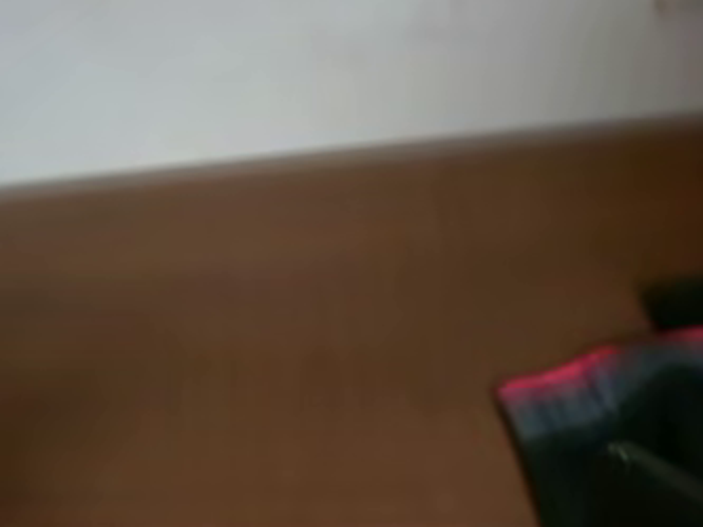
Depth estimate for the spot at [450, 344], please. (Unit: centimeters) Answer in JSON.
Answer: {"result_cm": 59.0}
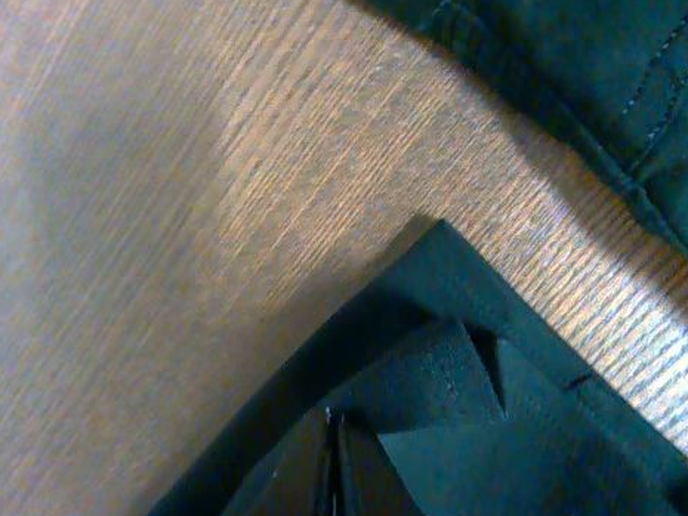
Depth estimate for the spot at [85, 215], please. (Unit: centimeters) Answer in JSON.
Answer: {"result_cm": 18.9}
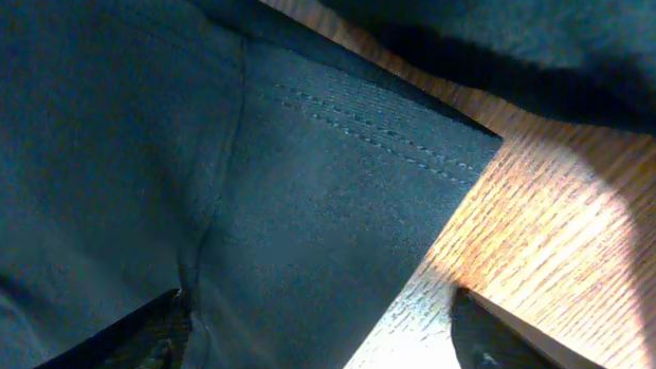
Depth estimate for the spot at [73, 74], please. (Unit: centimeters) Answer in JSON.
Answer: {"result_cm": 8.7}
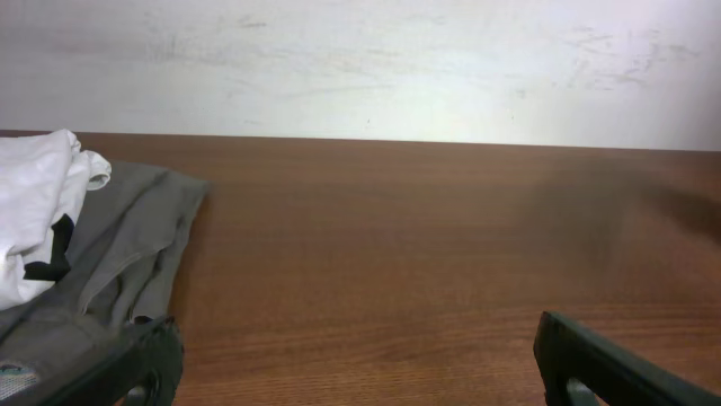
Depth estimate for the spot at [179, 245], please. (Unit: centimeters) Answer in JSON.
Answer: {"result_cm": 34.3}
